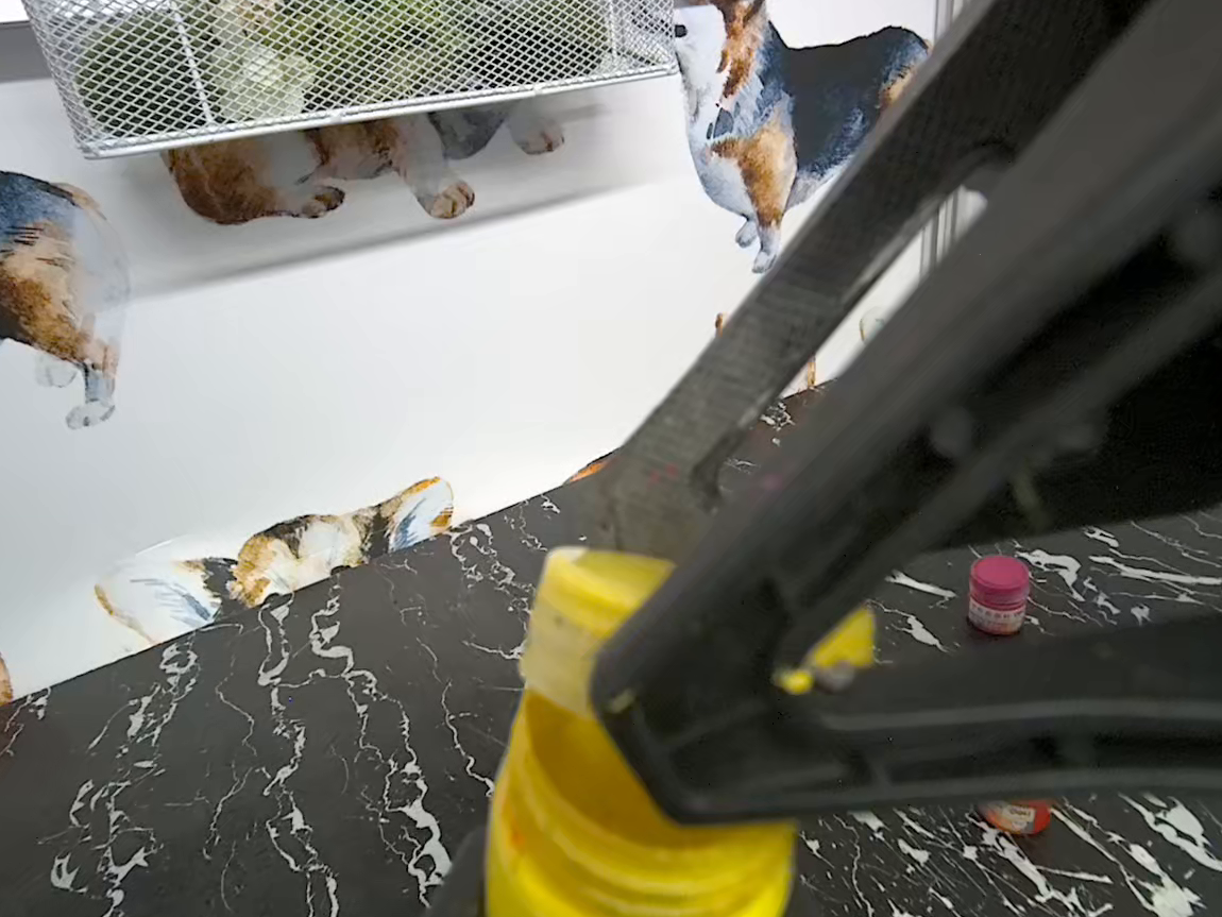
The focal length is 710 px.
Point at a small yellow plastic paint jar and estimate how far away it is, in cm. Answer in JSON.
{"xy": [635, 909], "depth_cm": 6.5}
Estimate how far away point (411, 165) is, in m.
0.588
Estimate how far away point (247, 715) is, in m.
0.469
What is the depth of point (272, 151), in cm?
54.0
